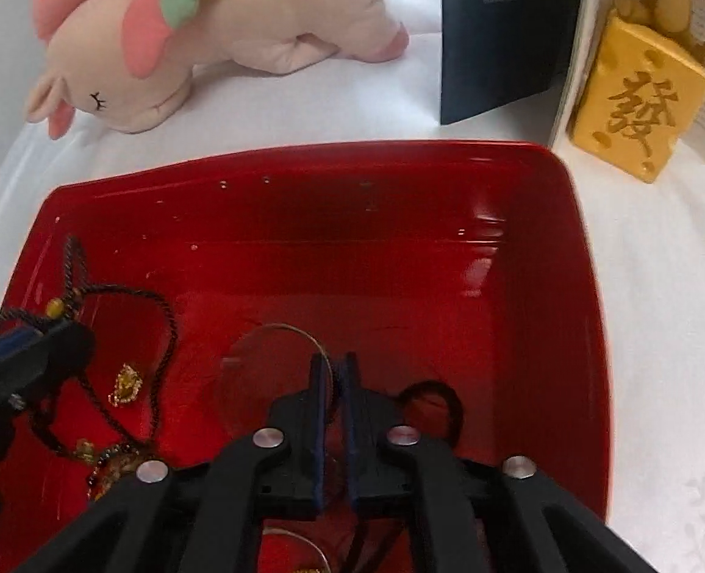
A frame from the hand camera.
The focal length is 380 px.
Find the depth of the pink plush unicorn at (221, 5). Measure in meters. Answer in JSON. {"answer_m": 0.171}
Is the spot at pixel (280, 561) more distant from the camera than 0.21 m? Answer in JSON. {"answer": false}
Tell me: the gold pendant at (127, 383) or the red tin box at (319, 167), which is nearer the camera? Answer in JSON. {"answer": "red tin box"}
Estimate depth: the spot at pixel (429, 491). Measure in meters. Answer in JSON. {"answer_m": 0.064}
